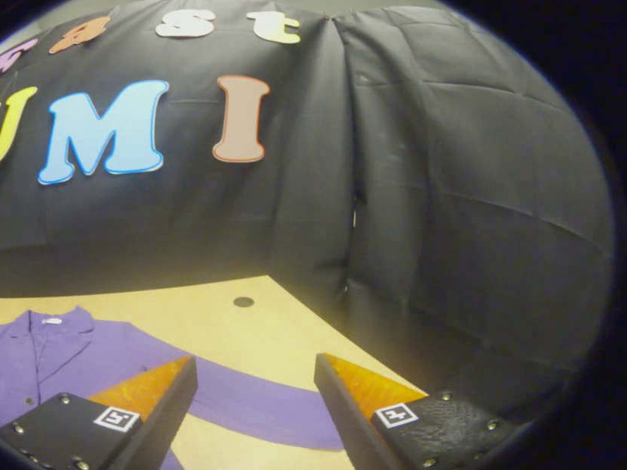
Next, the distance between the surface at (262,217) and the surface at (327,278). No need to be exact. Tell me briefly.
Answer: The real-world distance between the surface at (262,217) and the surface at (327,278) is approximately 0.34 meters.
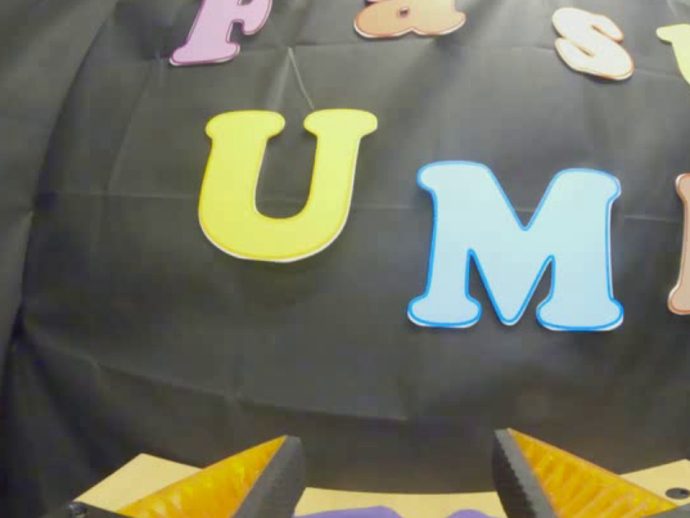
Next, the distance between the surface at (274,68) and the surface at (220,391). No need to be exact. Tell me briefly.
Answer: The real-world distance between the surface at (274,68) and the surface at (220,391) is approximately 0.81 meters.
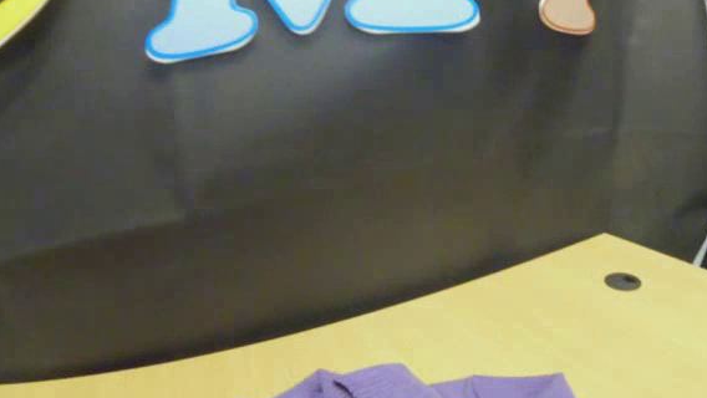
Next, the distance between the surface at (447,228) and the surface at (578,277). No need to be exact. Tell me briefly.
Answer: The real-world distance between the surface at (447,228) and the surface at (578,277) is approximately 0.21 meters.
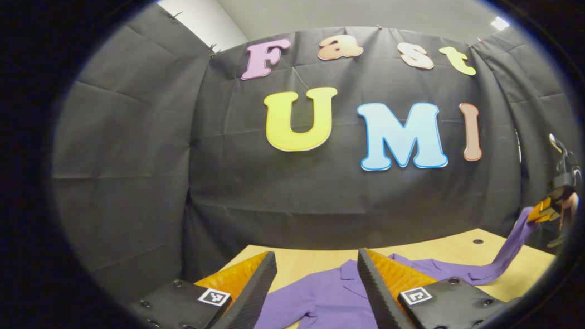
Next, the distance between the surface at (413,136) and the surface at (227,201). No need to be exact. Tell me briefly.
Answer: The real-world distance between the surface at (413,136) and the surface at (227,201) is approximately 0.96 meters.
